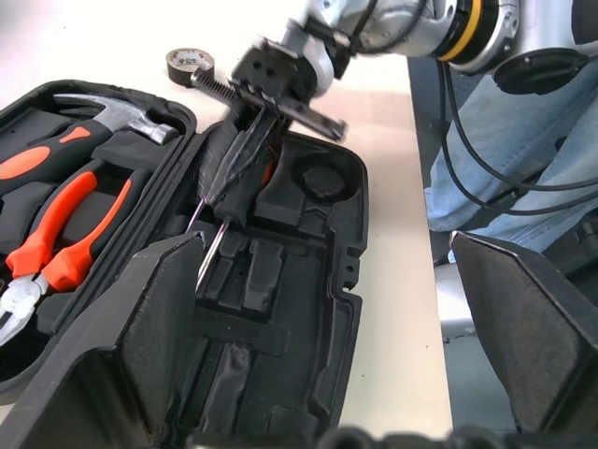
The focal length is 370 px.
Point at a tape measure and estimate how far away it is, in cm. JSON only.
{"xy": [183, 61], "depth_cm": 39.5}
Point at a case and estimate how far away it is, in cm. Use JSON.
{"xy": [129, 360], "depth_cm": 6.1}
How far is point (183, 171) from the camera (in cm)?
26.7
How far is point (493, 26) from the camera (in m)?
0.281
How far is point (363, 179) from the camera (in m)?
0.299
